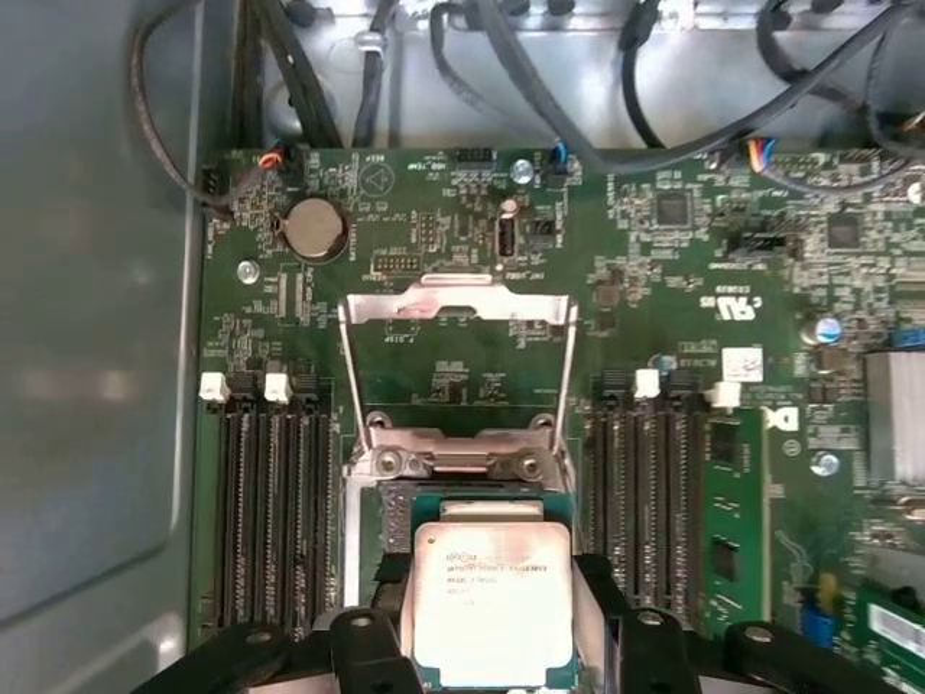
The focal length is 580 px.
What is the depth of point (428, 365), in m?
0.194
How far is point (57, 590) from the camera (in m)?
0.134
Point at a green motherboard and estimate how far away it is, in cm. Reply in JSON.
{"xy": [733, 505], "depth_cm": 16.7}
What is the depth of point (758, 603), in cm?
15.6
